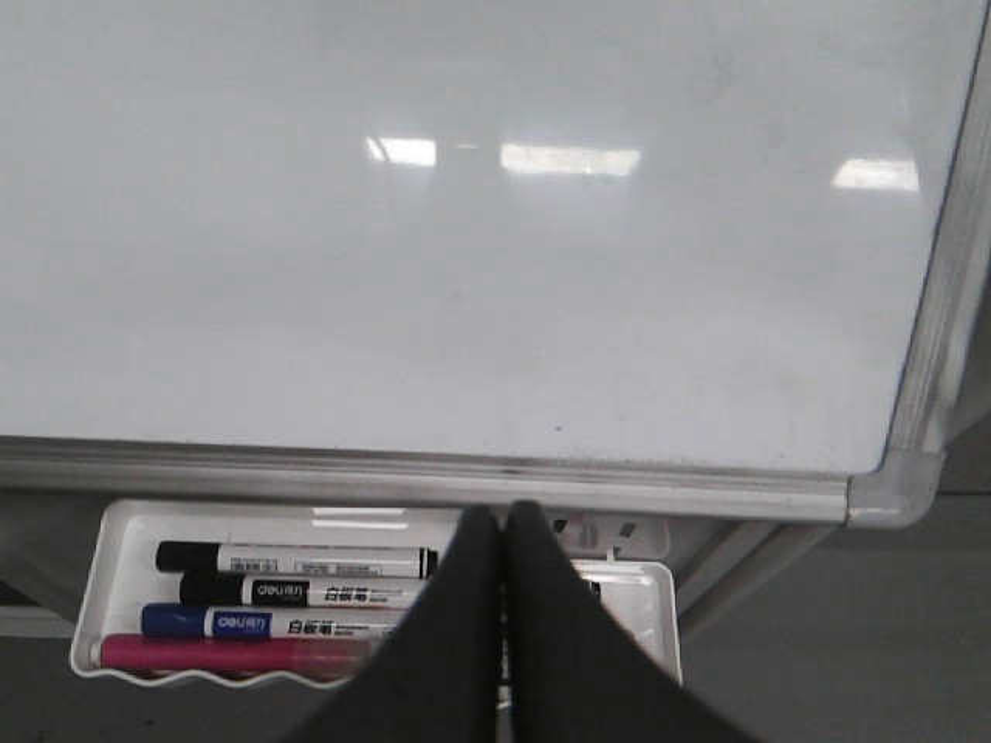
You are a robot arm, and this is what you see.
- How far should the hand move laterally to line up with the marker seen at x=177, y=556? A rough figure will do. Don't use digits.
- Seventeen centimetres to the left
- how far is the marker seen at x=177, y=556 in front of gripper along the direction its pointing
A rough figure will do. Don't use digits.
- Twenty-four centimetres
